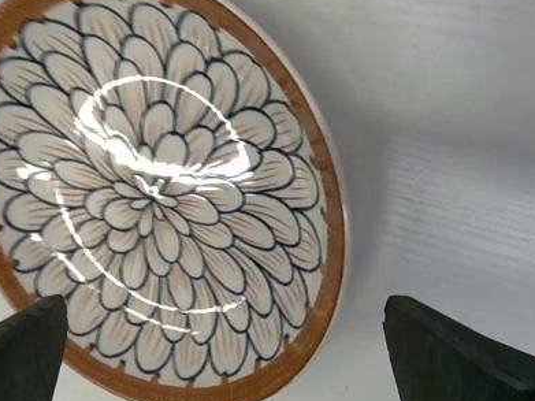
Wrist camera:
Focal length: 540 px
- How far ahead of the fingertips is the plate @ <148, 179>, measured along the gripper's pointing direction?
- 4.2 in
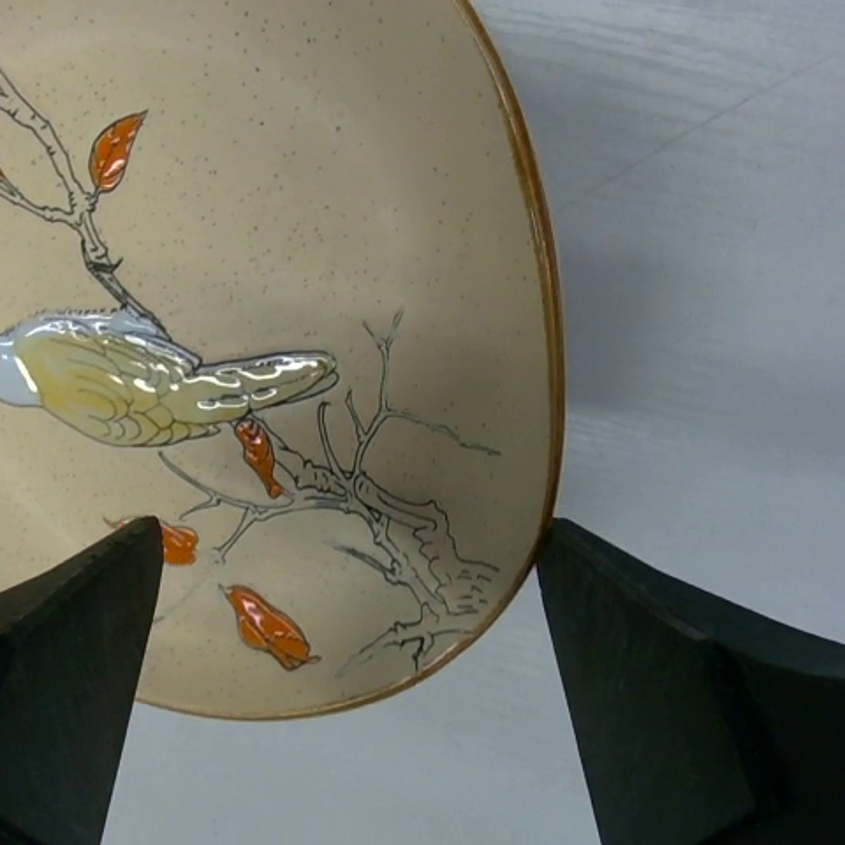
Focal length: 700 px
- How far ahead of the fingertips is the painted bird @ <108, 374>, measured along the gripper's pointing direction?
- 1.8 in
